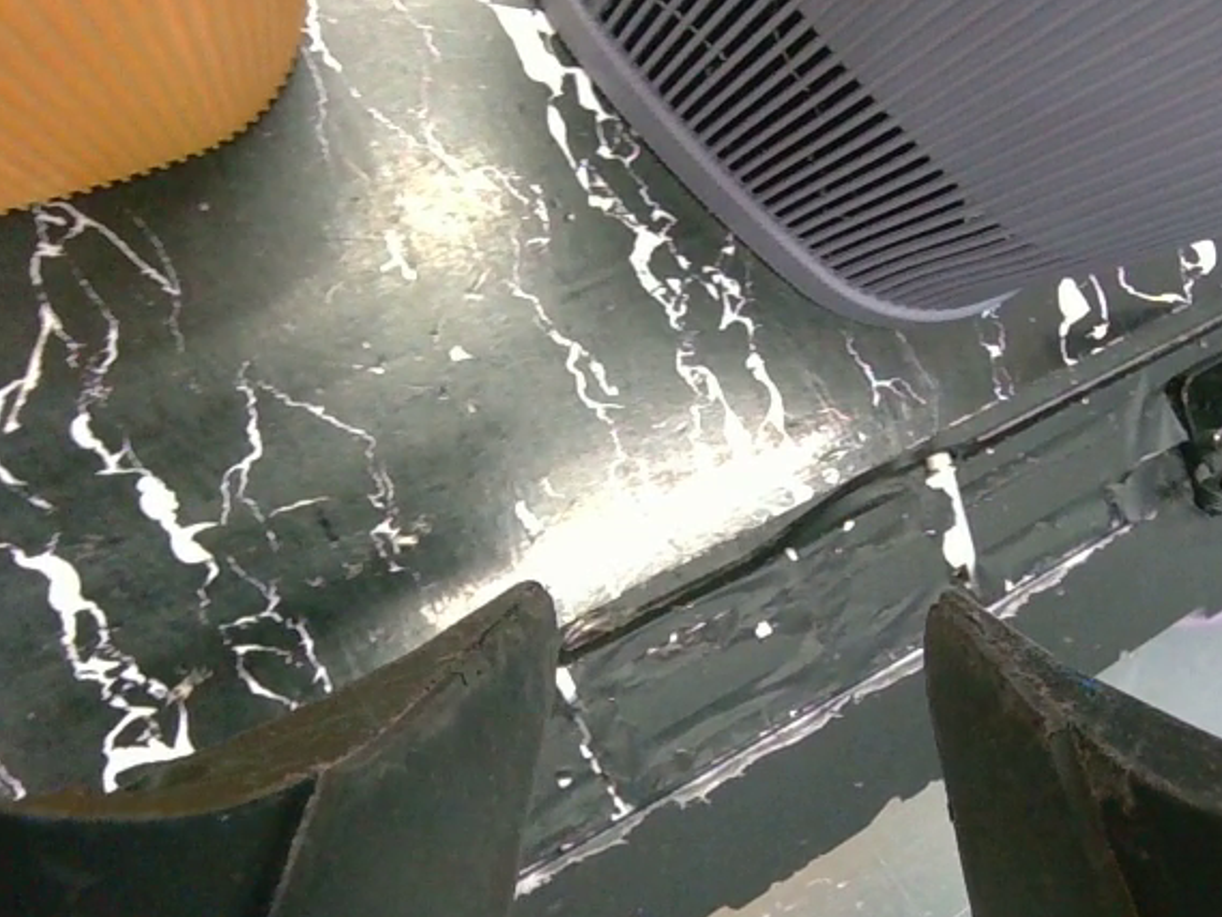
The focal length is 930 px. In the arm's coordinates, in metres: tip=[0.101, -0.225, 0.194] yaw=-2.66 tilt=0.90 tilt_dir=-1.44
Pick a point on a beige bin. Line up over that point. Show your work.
Beige bin: pixel (50, 82)
Going straight down, the gripper lands at: (529, 527)
Error right in the image: about -0.110 m
Error up in the image: about 0.096 m
Image right, in the arm's axes = (cos(yaw), sin(yaw)) = (cos(-2.66), sin(-2.66)) = (-0.886, -0.463)
Image up, in the arm's axes = (-sin(yaw), cos(yaw)) = (0.463, -0.886)
Move = error right * image right + error up * image up = -0.110 * (-0.886, -0.463) + 0.096 * (0.463, -0.886) = (0.142, -0.034) m
Target = tip + move = (0.101, -0.225) + (0.142, -0.034) = (0.243, -0.259) m
Distance to move = sqrt(0.142^2 + (-0.034)^2) = 0.146 m
Lined up before moving (within 0.02 m)? 0.146 >= 0.02, so no
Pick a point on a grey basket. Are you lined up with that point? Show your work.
Grey basket: pixel (948, 136)
Going straight down, the gripper lands at: (529, 527)
Error right in the image: about 0.082 m
Error up in the image: about 0.106 m
Image right, in the arm's axes = (cos(yaw), sin(yaw)) = (cos(-2.66), sin(-2.66)) = (-0.886, -0.463)
Image up, in the arm's axes = (-sin(yaw), cos(yaw)) = (0.463, -0.886)
Move = error right * image right + error up * image up = 0.082 * (-0.886, -0.463) + 0.106 * (0.463, -0.886) = (-0.024, -0.132) m
Target = tip + move = (0.101, -0.225) + (-0.024, -0.132) = (0.077, -0.357) m
Distance to move = sqrt((-0.024)^2 + (-0.132)^2) = 0.134 m
Lined up (within 0.02 m)? 0.134 >= 0.02, so no
